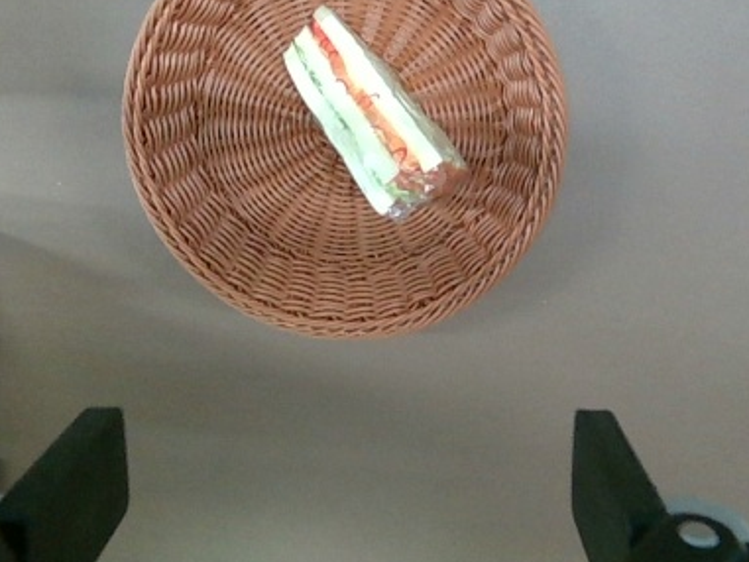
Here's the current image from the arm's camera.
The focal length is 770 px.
In this picture, how far from the camera is the basket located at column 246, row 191? Answer in a sentence.
Answer: The basket sits about 21.9 inches away.
Can you confirm the jaws are lined up with the basket to within 2 inches? Answer yes or no.
Answer: No
